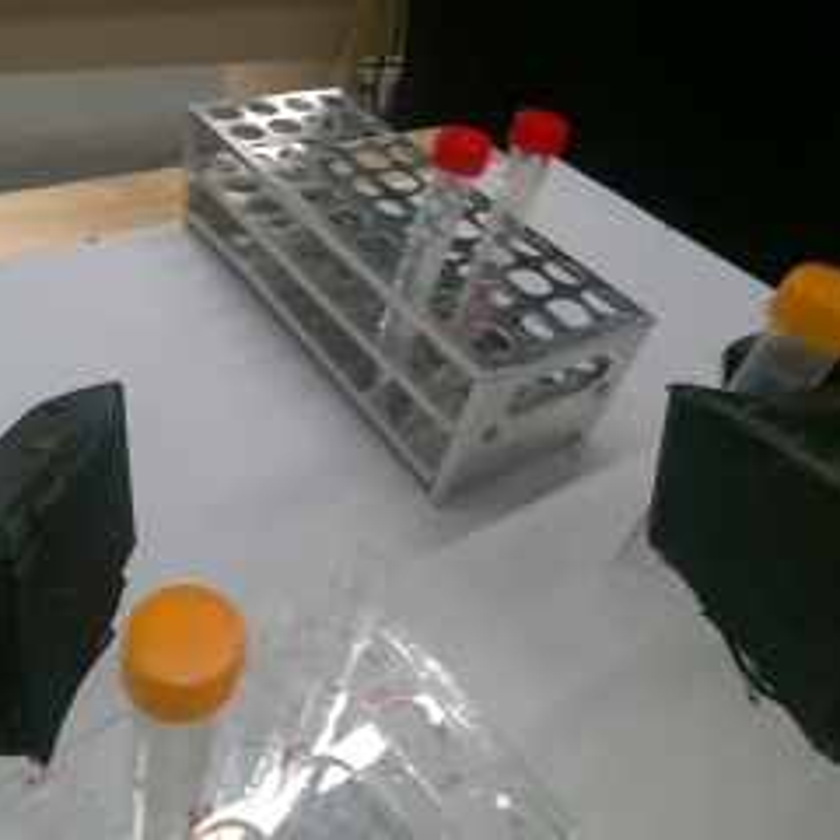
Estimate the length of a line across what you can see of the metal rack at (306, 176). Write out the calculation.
Actual span ≈ 26.0 cm
Opposite edges: (187, 151), (581, 436)
Span in the image = √((581 − 187)² + (436 − 151)²) = 486 px
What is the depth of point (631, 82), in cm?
117.6
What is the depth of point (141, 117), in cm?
227.5
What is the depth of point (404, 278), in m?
0.310
